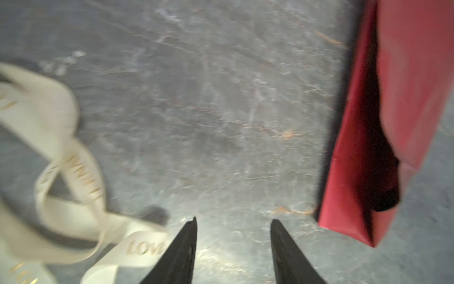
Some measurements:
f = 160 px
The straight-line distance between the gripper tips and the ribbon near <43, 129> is 18.7 centimetres.
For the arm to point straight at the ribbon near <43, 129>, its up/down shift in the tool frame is 3.0 centimetres up.
